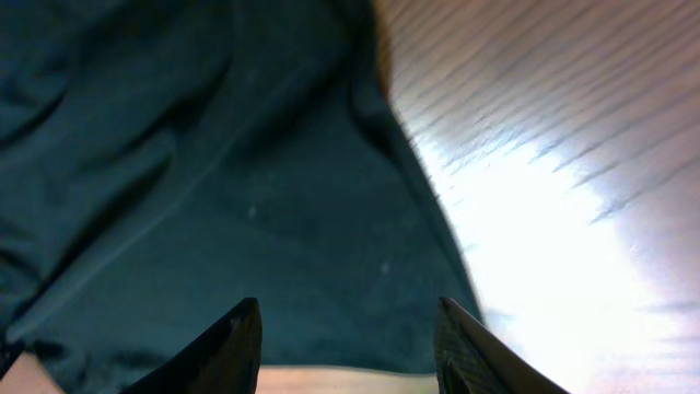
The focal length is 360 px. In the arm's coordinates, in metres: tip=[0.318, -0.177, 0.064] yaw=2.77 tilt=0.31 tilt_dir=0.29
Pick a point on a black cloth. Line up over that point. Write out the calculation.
Black cloth: at (212, 180)
Going straight down, the gripper lands at: (390, 179)
Gap right in the picture ≈ -0.088 m
Gap up in the picture ≈ -0.013 m
Picture right, in the arm's axes = (cos(yaw), sin(yaw)) = (cos(2.77), sin(2.77)) = (-0.932, 0.363)
Picture up, in the arm's axes = (-sin(yaw), cos(yaw)) = (-0.363, -0.932)
Move = gap right × picture right + gap up × picture up = -0.088 × (-0.932, 0.363) + (-0.013) × (-0.363, -0.932) = (0.087, -0.020) m
Target = tip + move = (0.318, -0.177) + (0.087, -0.020) = (0.405, -0.197) m
Length of the move = √(0.087² + (-0.020)²) = 0.089 m
Lined up before moving (within 0.02 m)? 0.089 ≥ 0.02, so no
